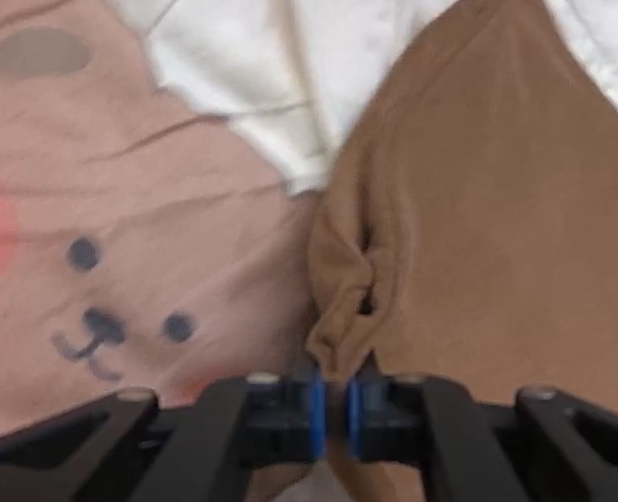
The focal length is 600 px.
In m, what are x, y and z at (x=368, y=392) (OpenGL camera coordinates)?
(0.011, -0.027, -0.111)

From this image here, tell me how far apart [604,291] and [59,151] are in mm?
295

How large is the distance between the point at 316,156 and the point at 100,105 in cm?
9.2

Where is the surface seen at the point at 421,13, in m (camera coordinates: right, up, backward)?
(0.057, 0.119, -0.276)

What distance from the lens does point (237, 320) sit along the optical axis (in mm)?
217

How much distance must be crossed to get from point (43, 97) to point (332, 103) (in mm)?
120

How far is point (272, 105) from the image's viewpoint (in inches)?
9.21

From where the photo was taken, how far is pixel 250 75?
0.747ft

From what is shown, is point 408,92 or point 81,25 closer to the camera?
point 81,25

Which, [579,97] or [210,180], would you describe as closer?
[210,180]

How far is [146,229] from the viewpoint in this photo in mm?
201

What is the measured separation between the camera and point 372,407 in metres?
0.11

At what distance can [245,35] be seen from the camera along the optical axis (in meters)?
0.23

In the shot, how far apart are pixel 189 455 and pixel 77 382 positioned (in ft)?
0.41

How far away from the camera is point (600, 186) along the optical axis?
12.73 inches

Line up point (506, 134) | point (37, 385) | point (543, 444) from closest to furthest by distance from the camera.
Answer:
point (543, 444)
point (37, 385)
point (506, 134)

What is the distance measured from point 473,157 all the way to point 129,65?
16.0 centimetres

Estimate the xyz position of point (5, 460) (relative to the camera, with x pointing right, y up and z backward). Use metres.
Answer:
(-0.044, -0.032, -0.075)

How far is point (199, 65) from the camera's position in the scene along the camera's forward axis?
21.8 cm

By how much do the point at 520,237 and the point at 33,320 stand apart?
222 mm

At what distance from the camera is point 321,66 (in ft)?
0.79

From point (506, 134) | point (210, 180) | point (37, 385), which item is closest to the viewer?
point (37, 385)

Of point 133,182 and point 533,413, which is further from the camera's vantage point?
point 133,182
